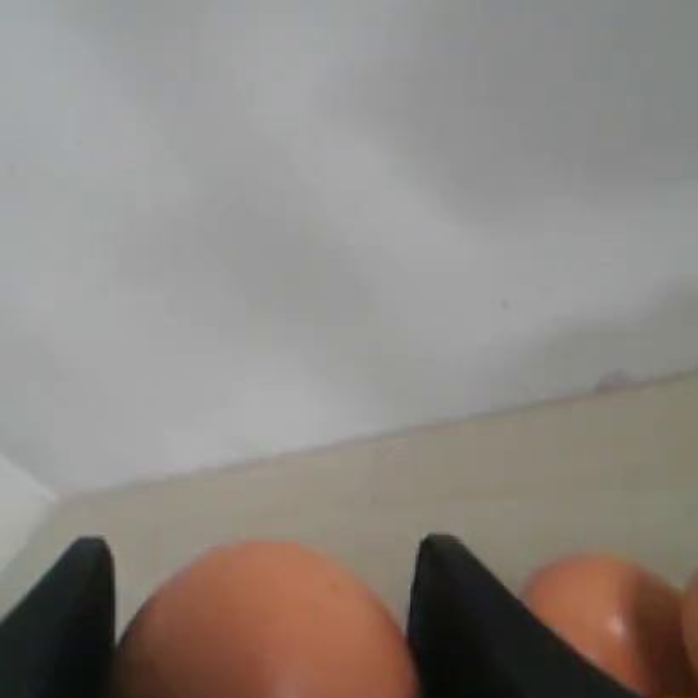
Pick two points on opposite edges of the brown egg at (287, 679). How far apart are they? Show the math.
Real size ≈ 3.6 cm
Opposite edges: (113, 679), (416, 679)
Size in the image = 416 − 113 = 303 px
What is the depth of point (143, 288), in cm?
54.3
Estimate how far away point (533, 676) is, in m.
0.083
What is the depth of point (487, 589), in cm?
10.0
